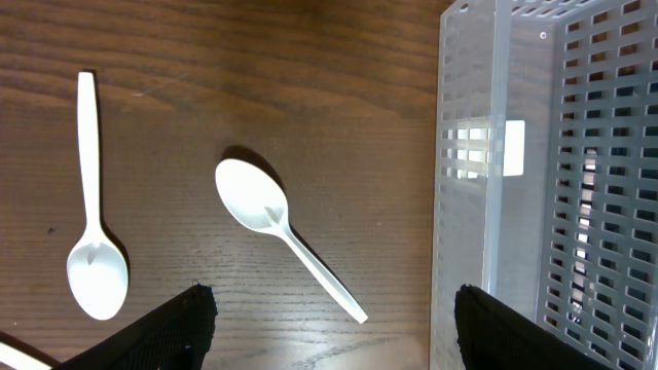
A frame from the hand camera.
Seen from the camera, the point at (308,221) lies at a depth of 0.256 metres.
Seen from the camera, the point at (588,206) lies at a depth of 0.254 metres.
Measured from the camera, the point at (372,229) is 0.267 metres away.
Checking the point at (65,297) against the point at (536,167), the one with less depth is the point at (65,297).
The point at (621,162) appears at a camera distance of 0.225 metres.
